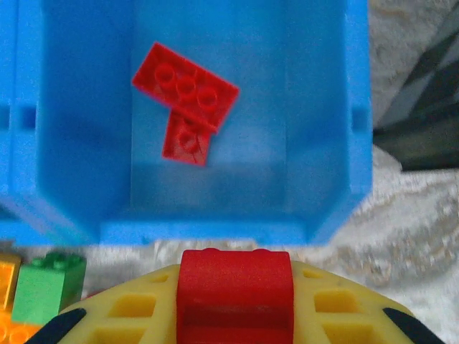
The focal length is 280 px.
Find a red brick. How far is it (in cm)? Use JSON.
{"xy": [234, 275], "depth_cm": 7.3}
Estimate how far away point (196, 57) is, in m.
0.23
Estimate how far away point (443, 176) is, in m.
0.23
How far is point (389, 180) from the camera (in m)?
0.23
